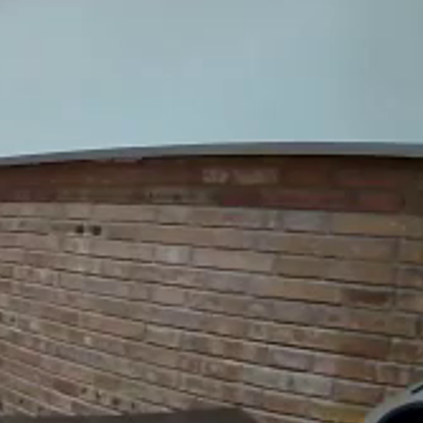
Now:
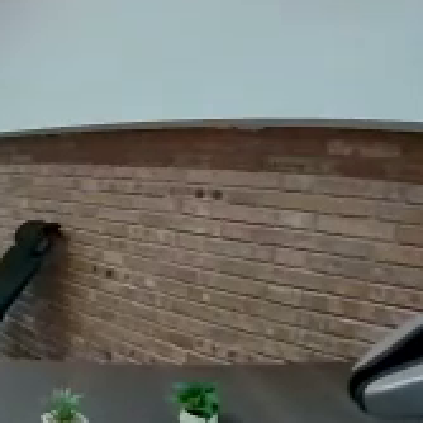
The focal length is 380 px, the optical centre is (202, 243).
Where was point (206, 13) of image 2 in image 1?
[84, 42]
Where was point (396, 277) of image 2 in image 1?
[277, 312]
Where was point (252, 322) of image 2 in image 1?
[133, 367]
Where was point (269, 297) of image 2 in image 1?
[149, 339]
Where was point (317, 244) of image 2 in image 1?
[195, 280]
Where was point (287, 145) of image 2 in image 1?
[163, 176]
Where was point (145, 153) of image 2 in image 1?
[30, 188]
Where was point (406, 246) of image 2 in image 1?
[287, 278]
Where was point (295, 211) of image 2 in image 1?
[171, 245]
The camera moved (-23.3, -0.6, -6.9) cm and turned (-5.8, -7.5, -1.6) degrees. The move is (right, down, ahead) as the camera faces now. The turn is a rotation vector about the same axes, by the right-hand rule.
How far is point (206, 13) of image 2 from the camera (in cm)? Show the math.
In image 1: (84, 42)
Lens distortion: too large to triangulate
Estimated depth ~ 117.0 cm
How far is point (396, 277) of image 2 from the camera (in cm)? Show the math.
In image 1: (277, 312)
Lens distortion: too large to triangulate
Estimated depth ~ 101.3 cm
